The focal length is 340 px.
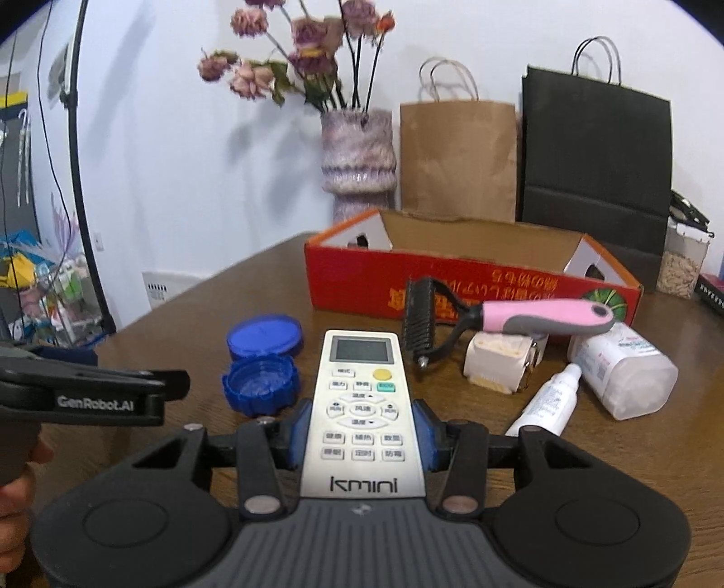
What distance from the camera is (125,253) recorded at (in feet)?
3.505

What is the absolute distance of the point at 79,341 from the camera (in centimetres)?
120.7

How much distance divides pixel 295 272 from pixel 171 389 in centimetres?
31.1

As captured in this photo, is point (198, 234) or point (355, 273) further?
point (198, 234)

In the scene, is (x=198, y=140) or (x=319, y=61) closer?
(x=319, y=61)

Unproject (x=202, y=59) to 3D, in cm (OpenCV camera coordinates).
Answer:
(-30.4, -50.7, 43.0)

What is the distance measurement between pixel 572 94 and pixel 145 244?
4.157 feet

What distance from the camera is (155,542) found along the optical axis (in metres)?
0.039

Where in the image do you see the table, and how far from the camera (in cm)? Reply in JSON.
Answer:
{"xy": [191, 316], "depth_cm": 35.5}

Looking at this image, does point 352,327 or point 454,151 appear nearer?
point 352,327

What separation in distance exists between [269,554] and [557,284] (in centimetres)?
28.3

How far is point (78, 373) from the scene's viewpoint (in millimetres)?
105

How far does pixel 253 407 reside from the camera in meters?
0.204

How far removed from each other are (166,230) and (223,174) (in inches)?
13.10

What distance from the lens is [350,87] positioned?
0.541 meters

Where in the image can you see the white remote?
(362, 397)

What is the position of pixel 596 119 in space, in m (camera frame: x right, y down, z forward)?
(0.343, -0.306, 0.333)

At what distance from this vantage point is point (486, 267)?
26.7 cm

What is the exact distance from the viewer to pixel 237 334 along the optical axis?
0.931 ft

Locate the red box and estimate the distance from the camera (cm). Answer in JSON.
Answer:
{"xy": [471, 290], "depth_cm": 28.2}
